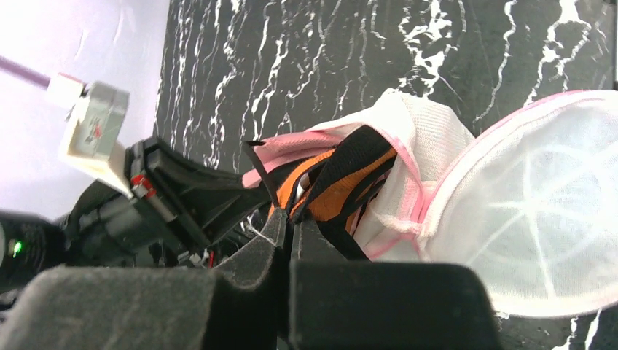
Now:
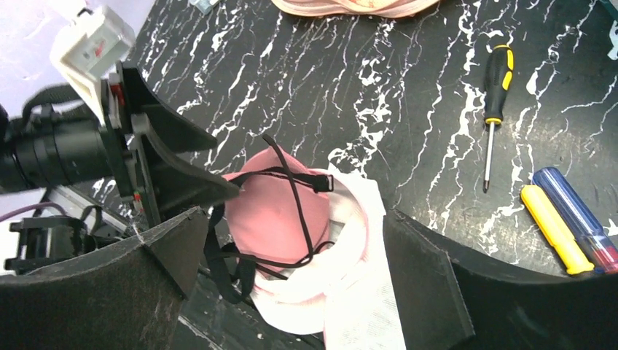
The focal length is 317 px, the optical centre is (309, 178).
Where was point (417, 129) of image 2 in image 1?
[493, 34]
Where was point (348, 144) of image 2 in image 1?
[401, 80]
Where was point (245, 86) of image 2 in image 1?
[274, 42]
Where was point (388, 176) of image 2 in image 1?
[460, 108]
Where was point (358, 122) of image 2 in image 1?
[408, 48]
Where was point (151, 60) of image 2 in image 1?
[184, 42]
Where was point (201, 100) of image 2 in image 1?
[235, 71]
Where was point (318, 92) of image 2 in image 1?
[353, 24]
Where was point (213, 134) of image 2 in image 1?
[254, 106]
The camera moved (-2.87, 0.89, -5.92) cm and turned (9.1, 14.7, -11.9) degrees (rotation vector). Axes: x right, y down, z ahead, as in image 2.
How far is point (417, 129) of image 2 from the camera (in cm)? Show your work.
Same point in image 1: (493, 34)
Lens distortion: small
Without the rotation = (493, 34) rotated by (-9.1, -14.7, 11.9) degrees = (408, 129)
Disparity in x = 408 − 417 = -9 px, too small to triangulate
Depth by eye ≈ 36.8 cm
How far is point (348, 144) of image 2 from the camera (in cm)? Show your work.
Same point in image 1: (401, 80)
Lens distortion: small
Without the rotation = (401, 80) rotated by (-9.1, -14.7, 11.9) degrees = (328, 147)
Disparity in x = 328 − 348 = -20 px
Pixels from centre = 328 − 309 = 19 px
Depth = (focal length × move right − pixels from centre × move ahead) ÷ disparity = (317 × (-2.87) − 19 × (-5.92)) ÷ (-20) = (-909.79 − (-112.48)) ÷ (-20) = -797.31 ÷ (-20) = 39.9 cm
